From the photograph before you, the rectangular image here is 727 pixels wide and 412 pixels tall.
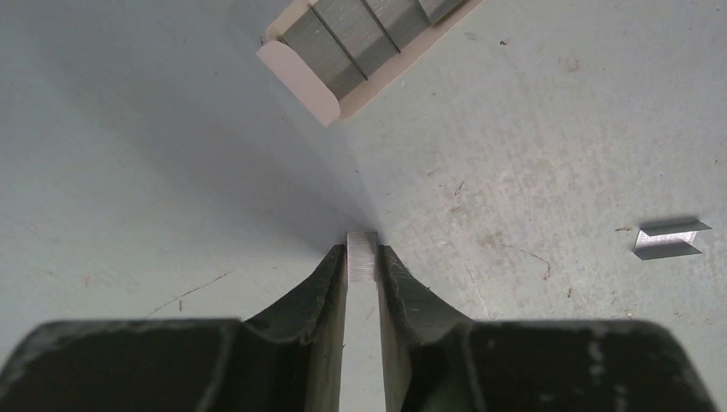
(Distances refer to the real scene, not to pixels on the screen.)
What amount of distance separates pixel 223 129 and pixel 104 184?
50 millimetres

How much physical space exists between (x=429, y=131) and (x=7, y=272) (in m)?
0.176

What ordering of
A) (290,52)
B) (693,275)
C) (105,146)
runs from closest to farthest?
(290,52), (105,146), (693,275)

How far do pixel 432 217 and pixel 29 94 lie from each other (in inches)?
5.60

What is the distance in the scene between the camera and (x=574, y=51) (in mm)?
119

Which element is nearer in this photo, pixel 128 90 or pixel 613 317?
pixel 128 90

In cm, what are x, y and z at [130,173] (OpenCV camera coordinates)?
(-8.4, -1.2, 13.0)

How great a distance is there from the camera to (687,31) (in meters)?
0.119

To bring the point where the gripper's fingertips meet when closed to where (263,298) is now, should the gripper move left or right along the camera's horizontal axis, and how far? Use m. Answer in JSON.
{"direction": "left", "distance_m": 0.043}

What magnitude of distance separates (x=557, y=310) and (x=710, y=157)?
0.285ft

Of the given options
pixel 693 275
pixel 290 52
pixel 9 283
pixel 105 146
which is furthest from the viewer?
pixel 693 275

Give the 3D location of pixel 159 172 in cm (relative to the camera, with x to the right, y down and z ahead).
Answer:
(-7.4, -1.3, 13.1)

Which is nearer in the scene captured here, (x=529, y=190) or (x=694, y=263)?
(x=529, y=190)

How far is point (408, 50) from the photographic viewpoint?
10.8 cm

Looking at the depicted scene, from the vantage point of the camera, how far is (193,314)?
0.164m

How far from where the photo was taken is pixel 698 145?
0.138m

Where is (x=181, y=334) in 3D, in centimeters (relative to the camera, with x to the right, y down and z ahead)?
(-1.7, 1.1, 3.3)

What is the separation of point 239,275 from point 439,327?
10.7 cm

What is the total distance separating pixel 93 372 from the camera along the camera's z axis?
0.031 meters

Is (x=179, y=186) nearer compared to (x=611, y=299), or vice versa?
(x=179, y=186)

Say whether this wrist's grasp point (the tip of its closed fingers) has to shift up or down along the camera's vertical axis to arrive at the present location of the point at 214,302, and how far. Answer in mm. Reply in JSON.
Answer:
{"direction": "down", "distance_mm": 24}

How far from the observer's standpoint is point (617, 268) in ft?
0.542

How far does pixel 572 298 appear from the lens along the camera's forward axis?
0.566ft

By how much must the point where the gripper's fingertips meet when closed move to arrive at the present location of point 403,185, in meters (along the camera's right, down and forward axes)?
(0.016, -0.026, -0.010)

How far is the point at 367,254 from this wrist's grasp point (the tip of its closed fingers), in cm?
0.3

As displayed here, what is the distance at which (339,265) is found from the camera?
0.116 m
